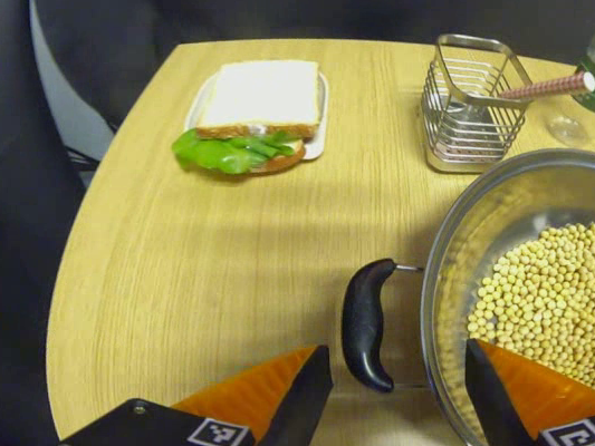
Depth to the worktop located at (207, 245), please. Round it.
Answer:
Approx. 28 centimeters.
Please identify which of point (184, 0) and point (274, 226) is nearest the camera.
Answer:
Point (274, 226).
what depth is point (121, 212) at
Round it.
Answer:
Approx. 31 centimeters.
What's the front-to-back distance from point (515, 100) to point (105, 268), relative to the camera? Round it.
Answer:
Approx. 6 centimeters.
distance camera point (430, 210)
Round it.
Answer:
Approx. 28 centimeters.
